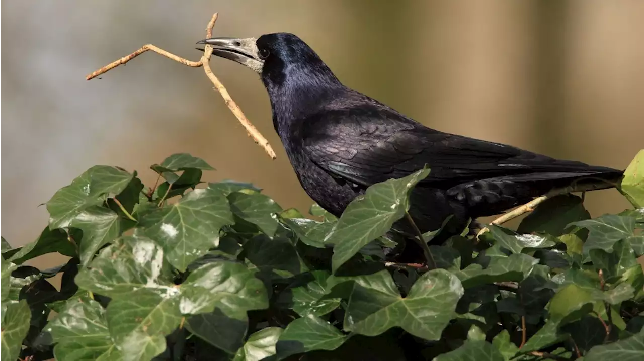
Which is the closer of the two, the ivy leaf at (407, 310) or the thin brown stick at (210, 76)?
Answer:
the ivy leaf
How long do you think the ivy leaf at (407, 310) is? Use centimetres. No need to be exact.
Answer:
9cm
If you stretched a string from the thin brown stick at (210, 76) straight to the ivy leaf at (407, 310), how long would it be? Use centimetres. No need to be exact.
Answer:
43cm
